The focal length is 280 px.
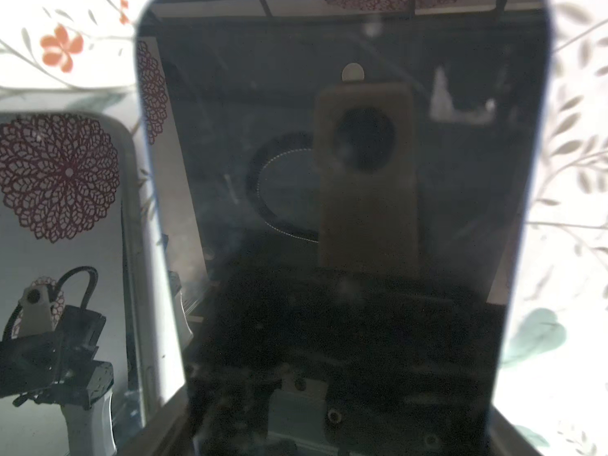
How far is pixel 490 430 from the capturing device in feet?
0.20

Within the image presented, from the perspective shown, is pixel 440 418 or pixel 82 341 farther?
pixel 82 341

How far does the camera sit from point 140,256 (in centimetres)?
11.0

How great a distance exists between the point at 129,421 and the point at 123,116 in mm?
108

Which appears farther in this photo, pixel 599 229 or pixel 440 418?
pixel 599 229

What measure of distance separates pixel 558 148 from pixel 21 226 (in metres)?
0.20

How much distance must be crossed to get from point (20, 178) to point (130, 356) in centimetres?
7.1

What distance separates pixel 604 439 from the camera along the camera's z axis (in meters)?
0.10

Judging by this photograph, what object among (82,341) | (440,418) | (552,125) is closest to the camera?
(440,418)

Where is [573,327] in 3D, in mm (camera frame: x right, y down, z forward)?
(107, 37, 100)

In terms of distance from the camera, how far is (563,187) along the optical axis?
0.09 metres

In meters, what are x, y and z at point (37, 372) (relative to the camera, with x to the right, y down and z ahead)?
(-0.099, 0.050, 0.116)

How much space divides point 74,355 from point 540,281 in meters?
0.18

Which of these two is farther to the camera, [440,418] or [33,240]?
[33,240]

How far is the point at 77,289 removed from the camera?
11.3 cm

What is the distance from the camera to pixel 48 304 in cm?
11.4

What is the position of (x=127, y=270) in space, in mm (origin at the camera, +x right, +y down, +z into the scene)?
(-65, 14, 111)

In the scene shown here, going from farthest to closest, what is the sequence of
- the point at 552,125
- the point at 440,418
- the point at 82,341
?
1. the point at 82,341
2. the point at 552,125
3. the point at 440,418

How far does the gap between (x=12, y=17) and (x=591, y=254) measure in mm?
231

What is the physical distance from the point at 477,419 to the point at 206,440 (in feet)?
0.24

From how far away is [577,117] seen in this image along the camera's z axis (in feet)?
0.30

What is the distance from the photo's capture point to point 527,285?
10.0 centimetres

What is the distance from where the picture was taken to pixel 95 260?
4.39 inches
